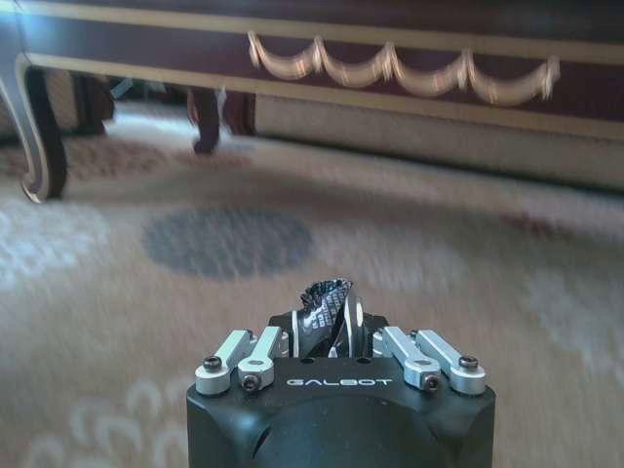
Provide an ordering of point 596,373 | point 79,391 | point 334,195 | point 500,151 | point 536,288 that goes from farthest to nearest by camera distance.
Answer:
point 500,151
point 334,195
point 536,288
point 596,373
point 79,391

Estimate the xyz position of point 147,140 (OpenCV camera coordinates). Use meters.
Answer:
(-0.688, -0.412, 1.637)

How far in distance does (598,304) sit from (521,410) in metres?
0.391

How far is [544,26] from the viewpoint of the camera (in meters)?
0.491

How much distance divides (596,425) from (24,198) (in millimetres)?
1156

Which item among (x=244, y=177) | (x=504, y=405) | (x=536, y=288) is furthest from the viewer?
(x=244, y=177)

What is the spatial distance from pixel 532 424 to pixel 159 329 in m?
0.478

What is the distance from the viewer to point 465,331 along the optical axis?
0.588m

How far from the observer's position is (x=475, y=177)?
5.283ft

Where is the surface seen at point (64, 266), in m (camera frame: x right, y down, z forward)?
(-0.414, 0.051, 0.645)

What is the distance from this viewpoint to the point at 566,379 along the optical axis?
50.8 cm

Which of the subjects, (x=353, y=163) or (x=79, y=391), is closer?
(x=79, y=391)

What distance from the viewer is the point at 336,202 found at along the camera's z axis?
3.643ft

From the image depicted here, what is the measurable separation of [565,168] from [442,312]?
1.326 m

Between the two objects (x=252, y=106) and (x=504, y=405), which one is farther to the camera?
(x=252, y=106)

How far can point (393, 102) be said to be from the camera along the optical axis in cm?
58.8

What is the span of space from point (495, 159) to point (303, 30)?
1.338 meters

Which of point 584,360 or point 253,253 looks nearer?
point 584,360

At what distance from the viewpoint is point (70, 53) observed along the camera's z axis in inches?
28.66

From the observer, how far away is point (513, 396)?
470 millimetres

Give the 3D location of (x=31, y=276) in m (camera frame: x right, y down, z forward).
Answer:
(-0.443, 0.064, 0.607)

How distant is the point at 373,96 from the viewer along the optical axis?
59.2cm

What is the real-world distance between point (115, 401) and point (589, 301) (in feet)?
2.624
